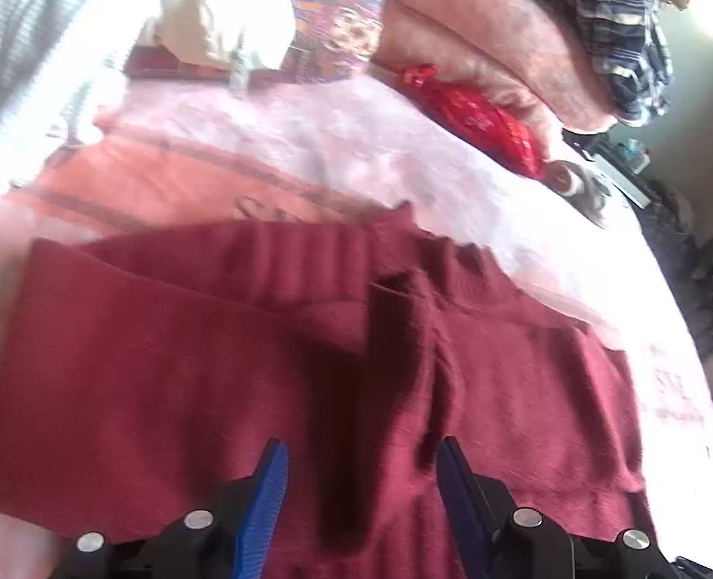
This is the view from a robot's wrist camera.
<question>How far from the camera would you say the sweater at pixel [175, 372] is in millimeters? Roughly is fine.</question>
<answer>177 mm</answer>
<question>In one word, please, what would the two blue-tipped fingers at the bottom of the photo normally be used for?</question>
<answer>Gripping</answer>
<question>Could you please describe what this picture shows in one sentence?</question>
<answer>A dark red knitted garment lies partly folded on a pale pink and white surface, with a gripper's two blue-tipped fingers in the foreground and other fabric items and a shiny red object behind it.</answer>
